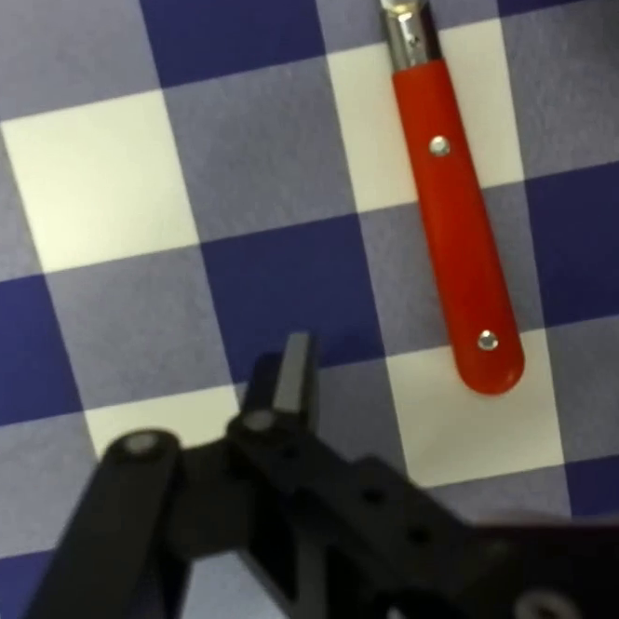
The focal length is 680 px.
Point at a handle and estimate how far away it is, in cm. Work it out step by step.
Position in the image: (473, 291)
Endpoints: (416, 66), (498, 393)
Span in the image = sqrt((498 - 416)^2 + (393 - 66)^2) = 337 px
True span ≈ 8.7 cm
Distance = focal length * true span / span in the image = 680 * 8.7 / 337 = 17.6 cm
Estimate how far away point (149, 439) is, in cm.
10.8
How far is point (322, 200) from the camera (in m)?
0.182
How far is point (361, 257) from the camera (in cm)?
18.4
